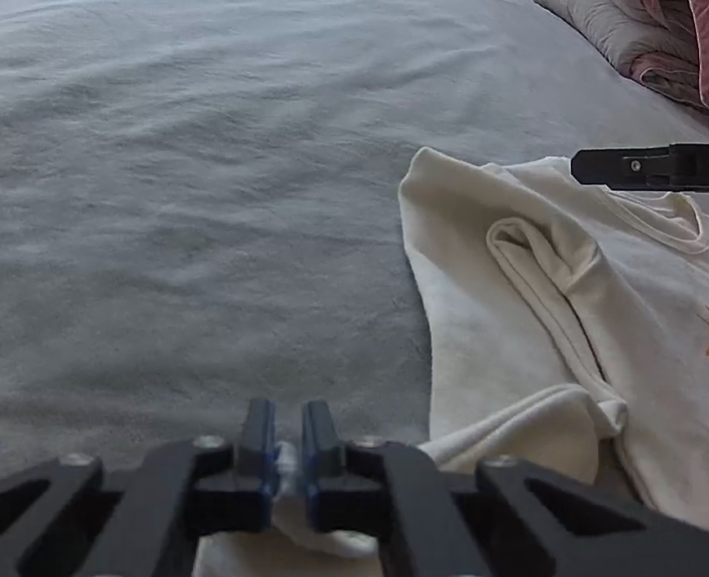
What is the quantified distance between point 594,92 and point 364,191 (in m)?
0.563

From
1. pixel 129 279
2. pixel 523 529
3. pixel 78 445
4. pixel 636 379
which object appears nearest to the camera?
pixel 523 529

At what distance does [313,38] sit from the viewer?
53.6cm

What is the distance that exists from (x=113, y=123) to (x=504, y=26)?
798mm

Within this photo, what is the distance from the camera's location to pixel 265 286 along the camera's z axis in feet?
0.782

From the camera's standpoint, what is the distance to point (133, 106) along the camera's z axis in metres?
0.327

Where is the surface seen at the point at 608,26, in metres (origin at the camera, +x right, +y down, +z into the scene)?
(0.508, -0.499, 1.041)

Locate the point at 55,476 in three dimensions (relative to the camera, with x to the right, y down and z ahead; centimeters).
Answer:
(-4.5, 2.9, 8.2)

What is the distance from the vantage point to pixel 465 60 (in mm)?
637

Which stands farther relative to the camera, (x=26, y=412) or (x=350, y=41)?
(x=350, y=41)

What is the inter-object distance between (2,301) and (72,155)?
0.111m

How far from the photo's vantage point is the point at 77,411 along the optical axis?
0.165 m

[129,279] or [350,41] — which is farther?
[350,41]

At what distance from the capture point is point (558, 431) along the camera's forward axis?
0.188 m

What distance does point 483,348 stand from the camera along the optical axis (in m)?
0.240

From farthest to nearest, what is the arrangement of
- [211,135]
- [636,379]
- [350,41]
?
[350,41]
[211,135]
[636,379]

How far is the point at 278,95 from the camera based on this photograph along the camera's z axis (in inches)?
15.47

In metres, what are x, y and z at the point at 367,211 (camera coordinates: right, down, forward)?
(0.007, -0.039, 0.310)

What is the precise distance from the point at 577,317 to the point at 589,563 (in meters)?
0.223

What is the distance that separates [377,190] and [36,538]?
0.285m

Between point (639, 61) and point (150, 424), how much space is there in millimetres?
1082

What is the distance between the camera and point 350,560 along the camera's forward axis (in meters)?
0.150

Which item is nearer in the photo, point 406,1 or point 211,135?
point 211,135
